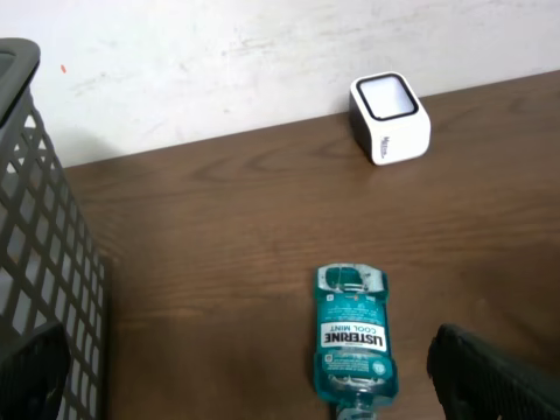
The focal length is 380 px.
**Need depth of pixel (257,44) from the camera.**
580mm

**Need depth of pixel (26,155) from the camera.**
263mm

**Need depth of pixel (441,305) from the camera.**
407mm

